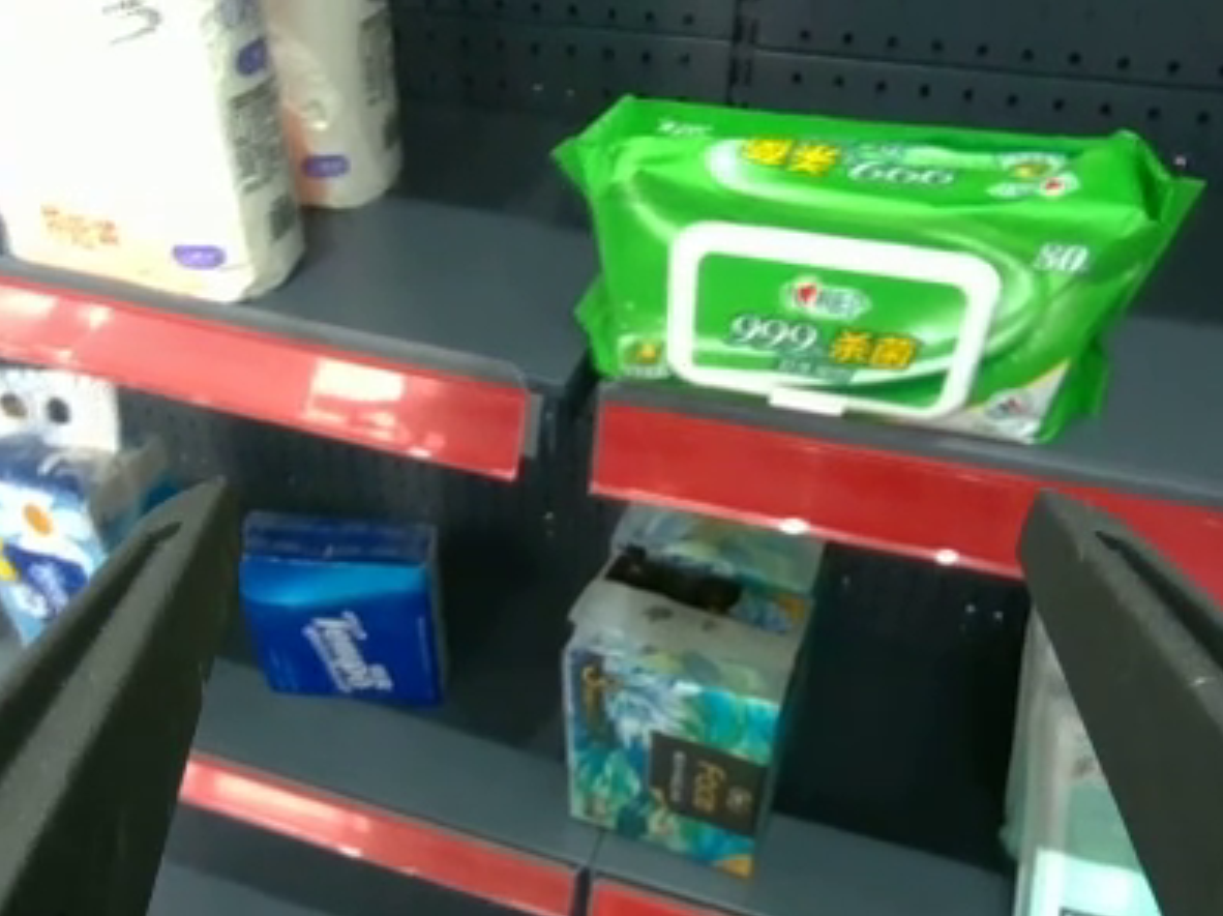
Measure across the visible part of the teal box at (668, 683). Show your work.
Actual span: about 13.0 cm
Edge pixels: (562, 659), (780, 709)
Span in the image = sqrt((780 - 562)^2 + (709 - 659)^2) = 224 px
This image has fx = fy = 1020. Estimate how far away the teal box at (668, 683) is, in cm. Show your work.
Depth = focal length * actual span / span in the image = 1020 * 13.0 / 224 = 59.2 cm
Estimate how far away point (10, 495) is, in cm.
73.8
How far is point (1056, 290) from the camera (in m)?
0.350
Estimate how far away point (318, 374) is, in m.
0.457
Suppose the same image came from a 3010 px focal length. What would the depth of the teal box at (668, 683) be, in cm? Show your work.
Depth = focal length * actual span / span in the image = 3010 * 13.0 / 224 = 174.7 cm
